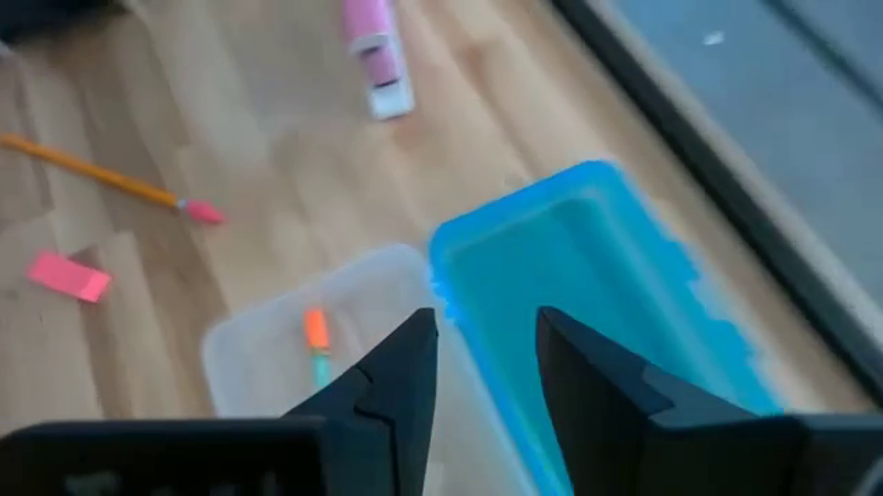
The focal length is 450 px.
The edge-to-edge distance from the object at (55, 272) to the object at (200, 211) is 2.5 inches.
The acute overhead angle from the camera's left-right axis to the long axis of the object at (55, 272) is 21 degrees.
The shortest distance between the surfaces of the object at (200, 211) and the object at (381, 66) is 5.4 inches.
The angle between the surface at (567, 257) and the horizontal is 2 degrees.
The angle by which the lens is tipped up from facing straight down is 20 degrees.
